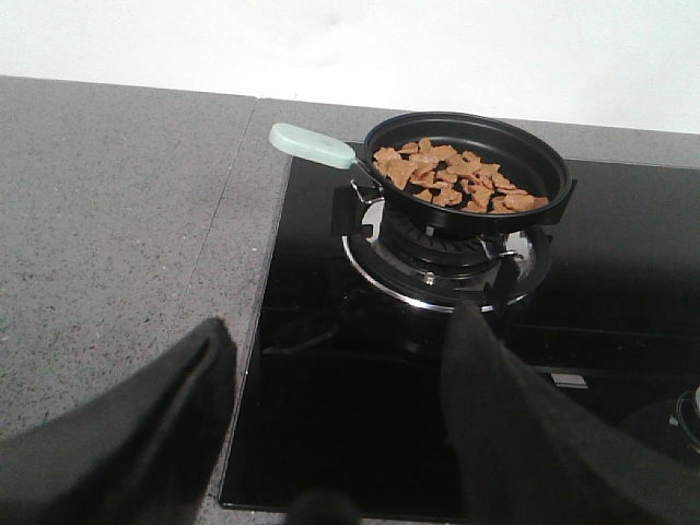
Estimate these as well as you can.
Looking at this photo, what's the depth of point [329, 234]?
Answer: 48.2 cm
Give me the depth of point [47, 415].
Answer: 33.2 cm
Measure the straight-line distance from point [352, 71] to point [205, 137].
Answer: 20.0 cm
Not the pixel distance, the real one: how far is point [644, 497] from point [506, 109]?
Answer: 68.3 cm
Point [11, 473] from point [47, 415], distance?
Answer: 31.8 cm
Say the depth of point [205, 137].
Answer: 60.5 cm
